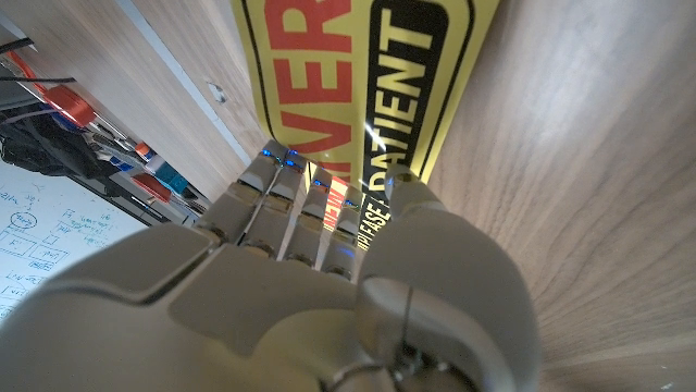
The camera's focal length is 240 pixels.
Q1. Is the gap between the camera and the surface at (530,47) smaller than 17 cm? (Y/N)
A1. Y

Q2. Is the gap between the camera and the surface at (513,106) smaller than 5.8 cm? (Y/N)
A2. N

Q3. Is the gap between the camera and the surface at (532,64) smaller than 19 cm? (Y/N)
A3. Y

